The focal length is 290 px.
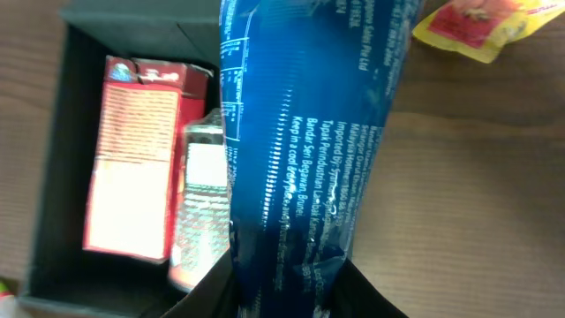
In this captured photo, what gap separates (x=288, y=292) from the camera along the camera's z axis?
0.07 meters

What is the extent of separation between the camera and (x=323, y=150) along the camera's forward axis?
66 millimetres

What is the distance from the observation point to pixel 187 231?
175mm

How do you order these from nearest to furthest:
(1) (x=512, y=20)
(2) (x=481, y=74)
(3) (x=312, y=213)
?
1. (3) (x=312, y=213)
2. (1) (x=512, y=20)
3. (2) (x=481, y=74)

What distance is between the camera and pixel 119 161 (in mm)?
198

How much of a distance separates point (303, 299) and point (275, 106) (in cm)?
4.9

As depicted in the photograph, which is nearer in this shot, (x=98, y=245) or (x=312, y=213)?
(x=312, y=213)

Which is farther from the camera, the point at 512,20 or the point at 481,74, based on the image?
the point at 481,74

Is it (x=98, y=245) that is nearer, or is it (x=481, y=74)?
(x=98, y=245)

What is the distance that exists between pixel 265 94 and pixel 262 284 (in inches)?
1.82

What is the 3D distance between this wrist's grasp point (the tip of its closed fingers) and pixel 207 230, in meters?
0.09

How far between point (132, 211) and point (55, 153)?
60 millimetres

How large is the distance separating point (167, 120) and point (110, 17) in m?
0.07

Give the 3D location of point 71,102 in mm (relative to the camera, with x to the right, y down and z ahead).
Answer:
(-137, -36, 187)

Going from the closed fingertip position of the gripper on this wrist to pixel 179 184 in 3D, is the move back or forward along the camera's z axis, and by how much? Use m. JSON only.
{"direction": "forward", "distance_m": 0.090}

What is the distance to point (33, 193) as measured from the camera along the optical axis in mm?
257

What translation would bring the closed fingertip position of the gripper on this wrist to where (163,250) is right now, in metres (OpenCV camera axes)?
(-0.079, 0.028, 0.099)

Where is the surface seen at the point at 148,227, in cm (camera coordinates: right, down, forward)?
(-8.9, 4.7, 19.4)

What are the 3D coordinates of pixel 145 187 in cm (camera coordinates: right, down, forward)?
(-9.2, 2.0, 19.5)

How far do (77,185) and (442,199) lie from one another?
267 mm

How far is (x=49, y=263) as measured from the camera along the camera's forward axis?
0.19m

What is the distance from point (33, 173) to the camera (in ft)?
0.85

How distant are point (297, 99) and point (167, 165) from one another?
0.15m

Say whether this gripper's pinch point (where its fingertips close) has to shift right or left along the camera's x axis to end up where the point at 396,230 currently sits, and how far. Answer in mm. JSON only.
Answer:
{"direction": "right", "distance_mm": 91}

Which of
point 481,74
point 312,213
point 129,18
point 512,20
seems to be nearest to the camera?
point 312,213

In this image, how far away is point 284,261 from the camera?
0.07 meters

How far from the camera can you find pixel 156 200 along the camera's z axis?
194 millimetres
